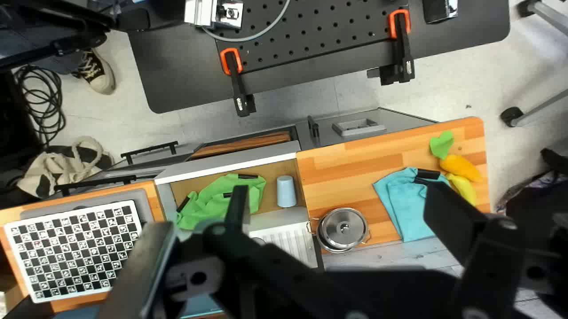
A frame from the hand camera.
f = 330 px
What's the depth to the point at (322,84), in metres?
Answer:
Approx. 1.240 metres.
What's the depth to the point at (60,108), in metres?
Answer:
Approx. 1.339 metres.
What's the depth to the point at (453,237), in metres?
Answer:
Approx. 0.136 metres.
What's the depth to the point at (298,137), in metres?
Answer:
Approx. 0.983 metres.
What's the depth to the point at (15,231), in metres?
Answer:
Approx. 0.751 metres.
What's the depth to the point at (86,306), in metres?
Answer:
Approx. 0.809 metres.
